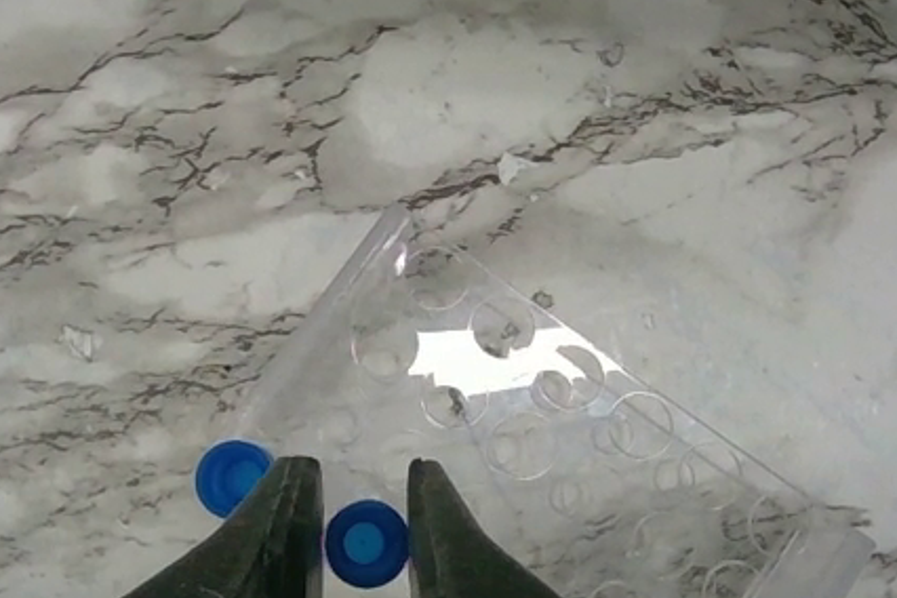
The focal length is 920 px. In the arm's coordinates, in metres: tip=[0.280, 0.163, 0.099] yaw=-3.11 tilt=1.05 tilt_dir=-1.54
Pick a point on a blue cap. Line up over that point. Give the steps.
Blue cap: at (369, 533)
Where the gripper would land: (366, 482)
Gap right in the image ≈ 0.000 m
Gap up in the image ≈ -0.008 m
Image right, in the arm's axes = (cos(yaw), sin(yaw)) = (cos(-3.11), sin(-3.11)) = (-1.000, -0.032)
Image up, in the arm's axes = (-sin(yaw), cos(yaw)) = (0.032, -1.000)
Move = gap right × image right + gap up × image up = 0.000 × (-1.000, -0.032) + (-0.008) × (0.032, -1.000) = (0.000, 0.008) m
Goal = tip + move = (0.280, 0.163) + (0.000, 0.008) = (0.280, 0.171) m
Length of the move = √(0.000² + 0.008²) = 0.008 m
Lined up already (within 0.02 m)? 0.008 < 0.02, so yes
